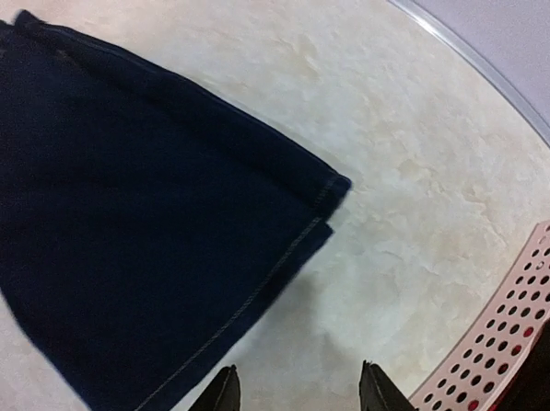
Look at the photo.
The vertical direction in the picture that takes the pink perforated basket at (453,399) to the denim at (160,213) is up.
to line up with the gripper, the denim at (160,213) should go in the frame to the right.
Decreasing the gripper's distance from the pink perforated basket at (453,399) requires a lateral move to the right.
